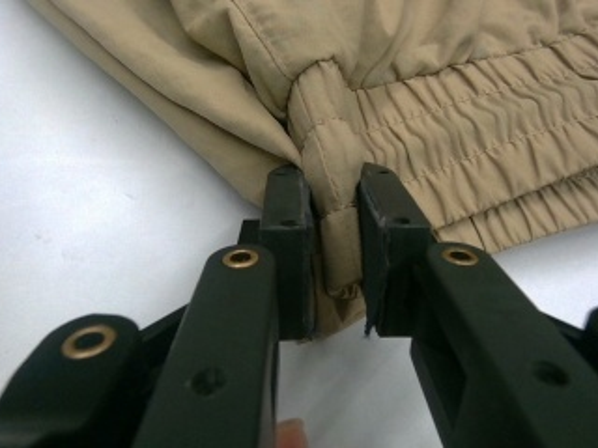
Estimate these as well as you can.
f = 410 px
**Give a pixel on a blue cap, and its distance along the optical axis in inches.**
No blue cap in view.

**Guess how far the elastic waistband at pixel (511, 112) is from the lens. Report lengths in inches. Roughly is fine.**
Approximately 4 inches.

